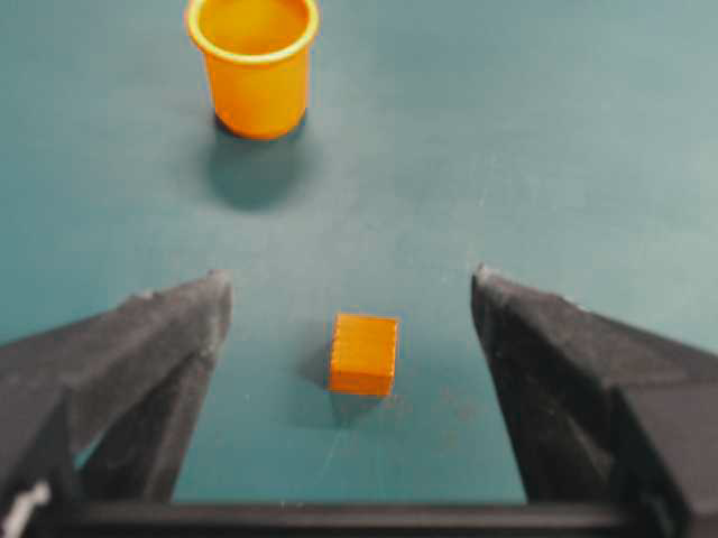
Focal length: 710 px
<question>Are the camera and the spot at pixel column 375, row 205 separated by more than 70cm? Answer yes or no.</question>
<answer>No</answer>
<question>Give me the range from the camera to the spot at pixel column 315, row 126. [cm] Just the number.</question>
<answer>37.6</answer>
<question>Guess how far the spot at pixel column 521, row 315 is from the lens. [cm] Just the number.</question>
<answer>12.9</answer>
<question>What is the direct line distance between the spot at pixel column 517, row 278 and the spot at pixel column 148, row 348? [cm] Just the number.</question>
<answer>24.6</answer>
